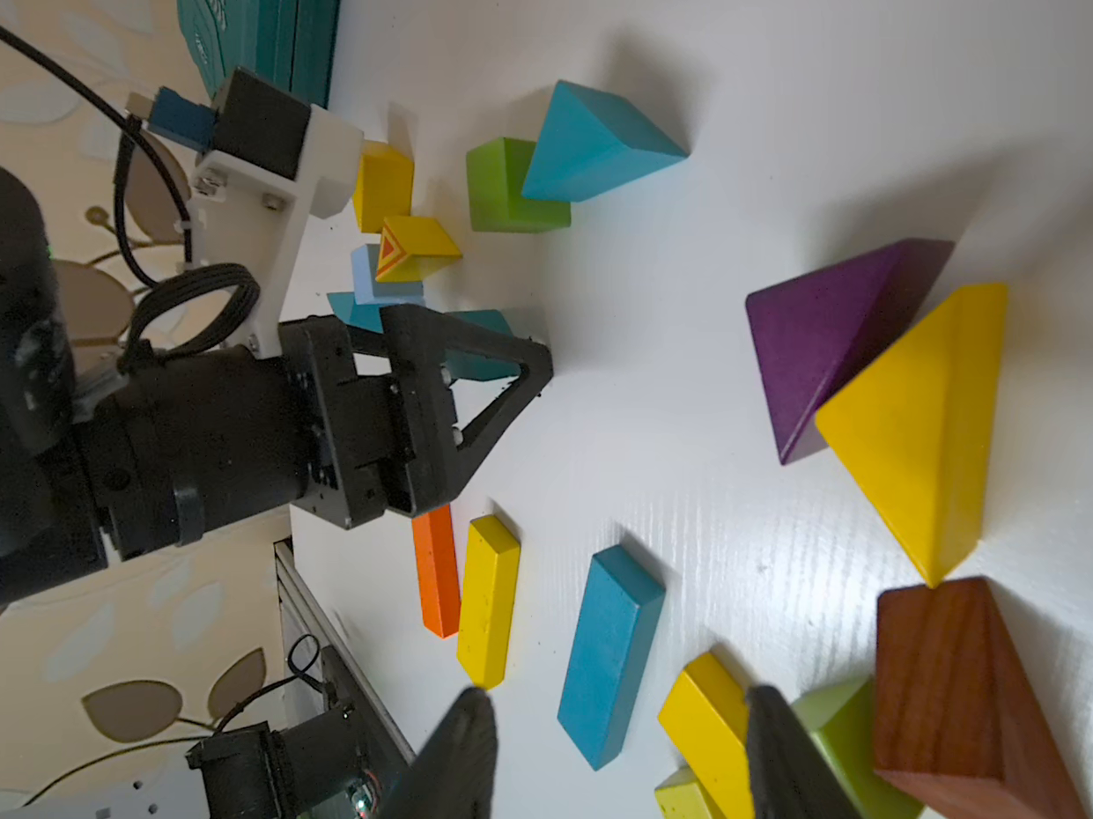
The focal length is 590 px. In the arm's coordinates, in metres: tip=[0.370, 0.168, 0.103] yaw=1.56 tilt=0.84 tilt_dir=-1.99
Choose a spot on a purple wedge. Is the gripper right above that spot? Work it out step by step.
Purple wedge: pixel (831, 336)
Spot straight below the gripper: (863, 550)
Error right in the picture ~ 0.001 m
Error up in the picture ~ 0.055 m
Picture right, in the arm's axes = (cos(yaw), sin(yaw)) = (cos(1.56), sin(1.56)) = (0.011, 1.000)
Picture up, in the arm's axes = (-sin(yaw), cos(yaw)) = (-1.000, 0.011)
Move = error right * picture right + error up * picture up = 0.001 * (0.011, 1.000) + 0.055 * (-1.000, 0.011) = (-0.055, 0.002) m
Goal = tip + move = (0.370, 0.168) + (-0.055, 0.002) = (0.315, 0.170) m
Length of the move = sqrt((-0.055)**2 + 0.002**2) = 0.055 m
Lined up (within 0.02 m)? 0.055 >= 0.02, so no
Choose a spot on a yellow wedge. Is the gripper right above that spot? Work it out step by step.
Yellow wedge: pixel (925, 426)
Spot straight below the gripper: (863, 550)
Error right in the picture ~ 0.021 m
Error up in the picture ~ 0.039 m
Picture right, in the arm's axes = (cos(yaw), sin(yaw)) = (cos(1.56), sin(1.56)) = (0.011, 1.000)
Picture up, in the arm's axes = (-sin(yaw), cos(yaw)) = (-1.000, 0.011)
Move = error right * picture right + error up * picture up = 0.021 * (0.011, 1.000) + 0.039 * (-1.000, 0.011) = (-0.039, 0.021) m
Goal = tip + move = (0.370, 0.168) + (-0.039, 0.021) = (0.331, 0.189) m
Length of the move = sqrt((-0.039)**2 + 0.021**2) = 0.044 m
Lined up (within 0.02 m)? 0.044 >= 0.02, so no
